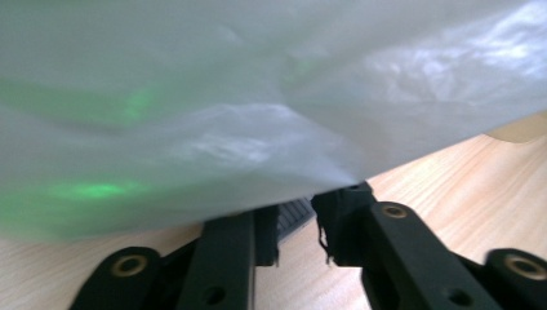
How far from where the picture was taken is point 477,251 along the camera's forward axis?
177 mm

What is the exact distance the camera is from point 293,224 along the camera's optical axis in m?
0.133

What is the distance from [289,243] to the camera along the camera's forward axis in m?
0.138

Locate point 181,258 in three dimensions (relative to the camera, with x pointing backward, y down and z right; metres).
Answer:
(-0.063, 0.024, -0.021)

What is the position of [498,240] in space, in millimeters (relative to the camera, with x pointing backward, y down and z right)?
(-189, 58, 153)

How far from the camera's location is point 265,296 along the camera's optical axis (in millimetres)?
120

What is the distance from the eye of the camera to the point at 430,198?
189 mm

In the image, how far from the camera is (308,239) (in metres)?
0.141

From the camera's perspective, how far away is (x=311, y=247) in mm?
141

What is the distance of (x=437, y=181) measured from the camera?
20.2cm

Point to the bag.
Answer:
(258, 116)
